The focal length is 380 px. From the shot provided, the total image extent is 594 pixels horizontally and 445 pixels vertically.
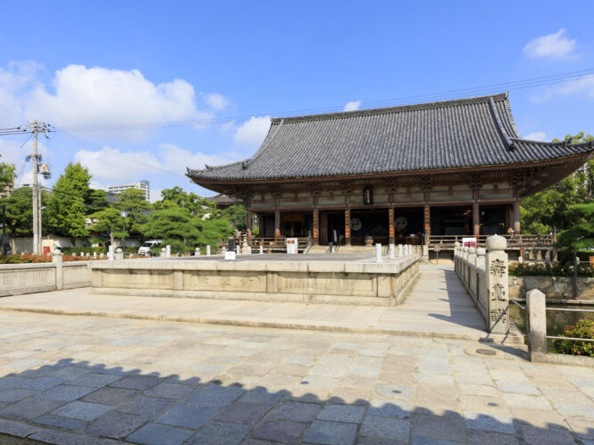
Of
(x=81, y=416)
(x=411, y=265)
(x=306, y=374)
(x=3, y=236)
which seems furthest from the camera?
(x=3, y=236)

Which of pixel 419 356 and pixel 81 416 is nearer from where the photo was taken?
pixel 81 416

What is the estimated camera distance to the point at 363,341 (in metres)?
6.82

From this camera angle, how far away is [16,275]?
1258cm

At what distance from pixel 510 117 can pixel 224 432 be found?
32565 millimetres

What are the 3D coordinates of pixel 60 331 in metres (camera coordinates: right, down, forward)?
(-4.71, 2.17, 7.41)

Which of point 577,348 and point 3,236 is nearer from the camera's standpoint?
point 577,348

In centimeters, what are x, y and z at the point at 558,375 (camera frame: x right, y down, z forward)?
(336, 198, 512)

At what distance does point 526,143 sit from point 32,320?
27.3 meters

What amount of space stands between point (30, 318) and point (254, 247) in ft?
61.5

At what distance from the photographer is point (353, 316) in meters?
8.53

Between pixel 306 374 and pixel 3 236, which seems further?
pixel 3 236

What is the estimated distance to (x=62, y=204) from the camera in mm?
42950

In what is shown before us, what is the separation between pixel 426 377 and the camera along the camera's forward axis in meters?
4.96

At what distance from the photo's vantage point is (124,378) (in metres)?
4.77

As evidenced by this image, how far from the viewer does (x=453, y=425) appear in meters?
3.66

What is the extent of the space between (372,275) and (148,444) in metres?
7.56

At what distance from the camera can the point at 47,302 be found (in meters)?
10.7

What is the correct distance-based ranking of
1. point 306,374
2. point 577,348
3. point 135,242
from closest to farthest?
point 306,374
point 577,348
point 135,242

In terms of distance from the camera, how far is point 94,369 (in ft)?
16.7

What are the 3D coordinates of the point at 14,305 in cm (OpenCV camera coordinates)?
(-778, 229, 1019)

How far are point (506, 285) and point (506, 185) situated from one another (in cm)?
2072

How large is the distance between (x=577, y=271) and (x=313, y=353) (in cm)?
1496
